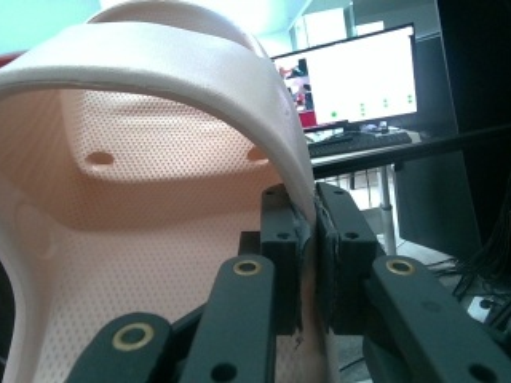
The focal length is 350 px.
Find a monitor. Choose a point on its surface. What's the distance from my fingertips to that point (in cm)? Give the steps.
Where the fingertips would meet: pixel (299, 217), depth ≈ 11.2 cm
Monitor: pixel (348, 75), depth ≈ 147.7 cm
Forward = object depth - fingertip depth = 147.7 - 11.2 = 136.5 cm
Right of the fingertips ≈ 32.1 cm
Down from the fingertips ≈ -50.6 cm
Total distance = sqrt(forward^2 + right^2 + down^2) = sqrt(136.5^2 + 32.1^2 + (-50.6)^2) = 149.1 cm
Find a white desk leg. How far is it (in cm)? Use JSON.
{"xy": [387, 208], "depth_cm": 163.7}
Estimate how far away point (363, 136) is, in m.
1.486
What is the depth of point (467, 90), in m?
1.098
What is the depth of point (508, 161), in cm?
115.1
